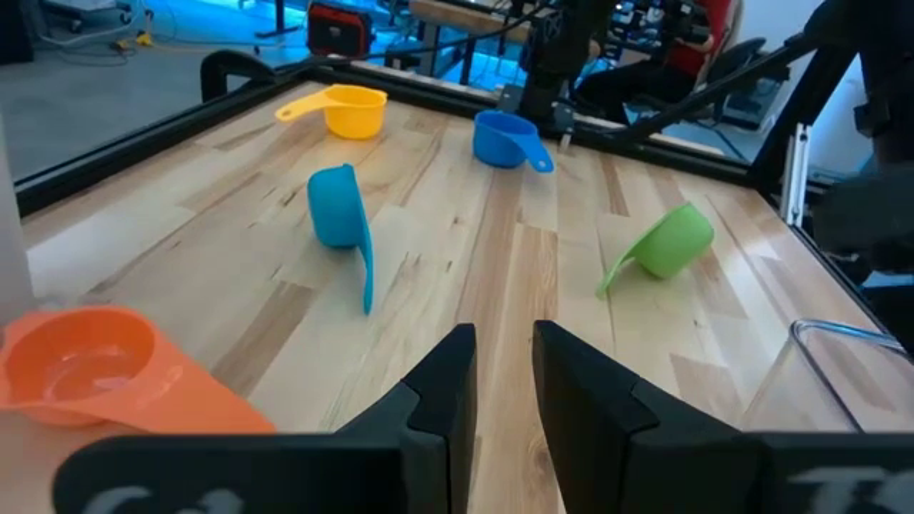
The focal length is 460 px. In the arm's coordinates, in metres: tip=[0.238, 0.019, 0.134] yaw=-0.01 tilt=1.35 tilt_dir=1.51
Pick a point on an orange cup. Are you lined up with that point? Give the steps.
Orange cup: pixel (93, 369)
Going straight down, the gripper lands: below the picture
Error right in the picture ≈ -0.178 m
Error up in the picture ≈ 0.088 m
Picture right, in the arm's axes = (cos(yaw), sin(yaw)) = (cos(-0.01), sin(-0.01)) = (1.000, -0.010)
Picture up, in the arm's axes = (-sin(yaw), cos(yaw)) = (0.010, 1.000)
Move = error right × picture right + error up × picture up = -0.178 × (1.000, -0.010) + 0.088 × (0.010, 1.000) = (-0.177, 0.090) m
Goal = tip + move = (0.238, 0.019) + (-0.177, 0.090) = (0.061, 0.109) m
Distance to move = √((-0.177)² + 0.090²) = 0.199 m
Lined up (within 0.02 m)? 0.199 ≥ 0.02, so no
